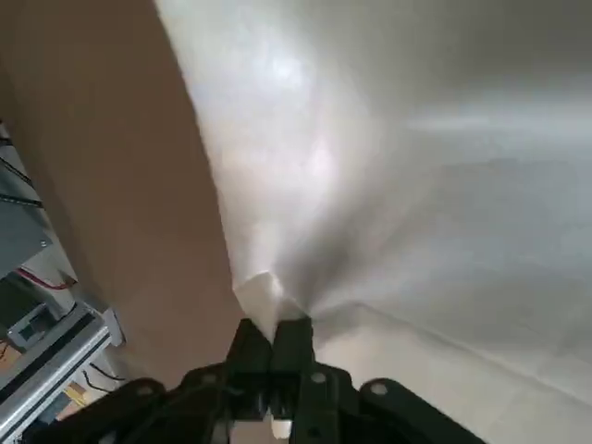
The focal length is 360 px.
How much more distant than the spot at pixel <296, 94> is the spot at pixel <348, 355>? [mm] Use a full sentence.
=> Compared with the spot at pixel <296, 94>, the spot at pixel <348, 355> is farther from the lens by 50 millimeters.
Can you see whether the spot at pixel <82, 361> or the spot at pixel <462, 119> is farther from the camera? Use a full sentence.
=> Between the spot at pixel <82, 361> and the spot at pixel <462, 119>, the greater distance from the camera belongs to the spot at pixel <82, 361>.
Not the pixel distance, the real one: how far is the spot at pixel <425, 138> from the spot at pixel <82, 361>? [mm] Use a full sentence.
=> The estimated distance from the spot at pixel <82, 361> to the spot at pixel <425, 138> is 390 millimeters.
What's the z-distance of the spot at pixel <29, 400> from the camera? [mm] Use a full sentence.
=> From where the picture was taken, the spot at pixel <29, 400> is about 311 millimeters away.
